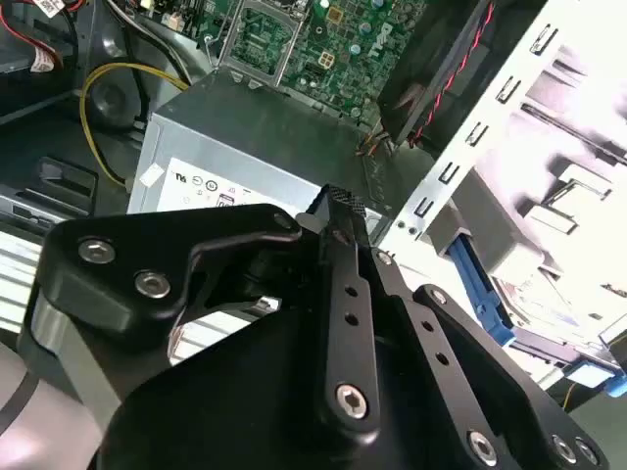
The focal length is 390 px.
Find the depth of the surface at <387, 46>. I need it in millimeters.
~301 millimeters.

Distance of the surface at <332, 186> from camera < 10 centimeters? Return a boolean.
False

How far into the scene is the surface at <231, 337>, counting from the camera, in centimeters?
~7.7 centimeters.

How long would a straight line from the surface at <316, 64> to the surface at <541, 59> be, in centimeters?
~18.6 centimeters.

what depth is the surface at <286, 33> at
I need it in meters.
~0.299 meters.

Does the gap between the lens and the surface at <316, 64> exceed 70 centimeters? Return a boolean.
False

